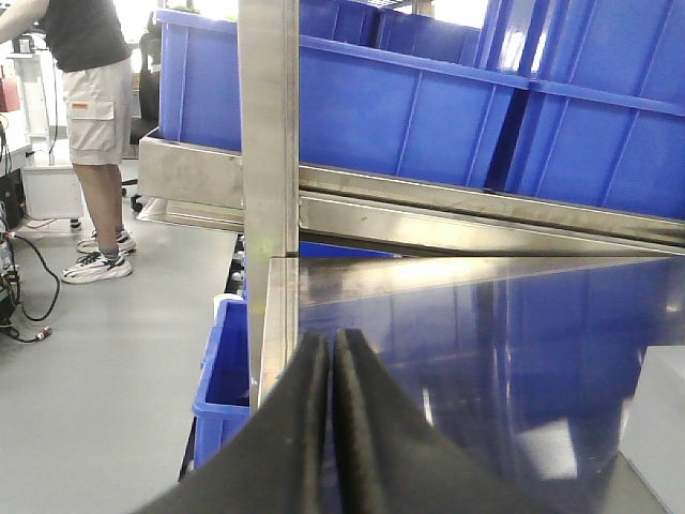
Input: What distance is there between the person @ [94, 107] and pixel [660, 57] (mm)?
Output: 1749
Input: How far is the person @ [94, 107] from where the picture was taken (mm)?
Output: 1878
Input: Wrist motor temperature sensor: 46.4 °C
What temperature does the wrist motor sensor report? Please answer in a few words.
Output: 46.4 °C
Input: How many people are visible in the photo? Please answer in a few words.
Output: One person
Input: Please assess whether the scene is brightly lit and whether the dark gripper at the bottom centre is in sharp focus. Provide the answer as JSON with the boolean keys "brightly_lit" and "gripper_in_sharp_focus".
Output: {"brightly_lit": true, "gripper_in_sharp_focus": false}
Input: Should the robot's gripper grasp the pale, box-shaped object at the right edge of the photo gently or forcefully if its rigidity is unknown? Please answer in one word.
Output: Gently
